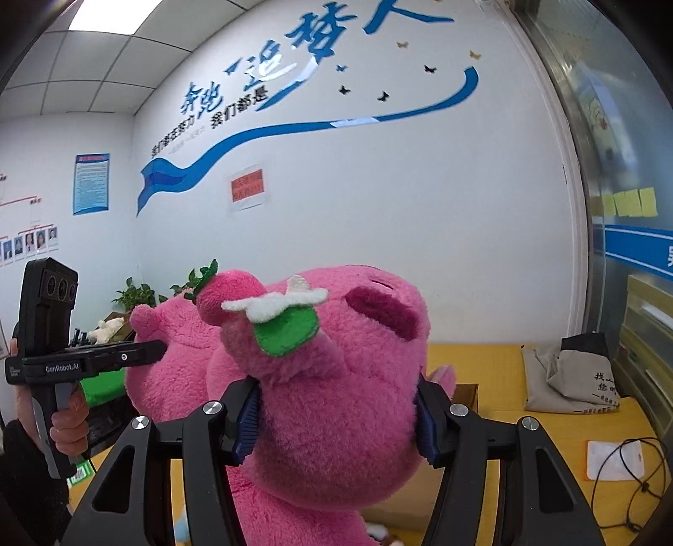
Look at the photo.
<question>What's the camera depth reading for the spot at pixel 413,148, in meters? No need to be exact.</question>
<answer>0.78</answer>
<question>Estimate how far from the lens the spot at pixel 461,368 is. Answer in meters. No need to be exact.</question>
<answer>0.70</answer>
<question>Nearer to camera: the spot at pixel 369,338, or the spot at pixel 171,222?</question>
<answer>spot at pixel 369,338</answer>
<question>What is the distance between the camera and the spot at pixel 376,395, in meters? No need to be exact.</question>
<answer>0.08</answer>
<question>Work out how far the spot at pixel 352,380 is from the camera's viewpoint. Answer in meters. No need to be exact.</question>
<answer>0.09</answer>
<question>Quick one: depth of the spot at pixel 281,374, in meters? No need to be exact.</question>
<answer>0.09</answer>
